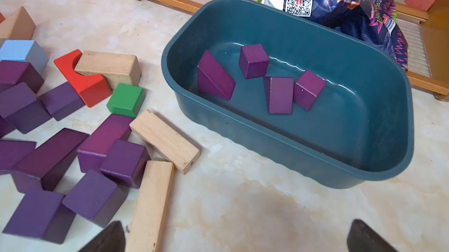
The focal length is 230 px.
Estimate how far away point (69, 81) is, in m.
0.245
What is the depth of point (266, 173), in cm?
24.1
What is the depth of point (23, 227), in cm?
16.7
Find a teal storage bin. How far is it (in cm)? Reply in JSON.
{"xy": [295, 151], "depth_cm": 18.8}
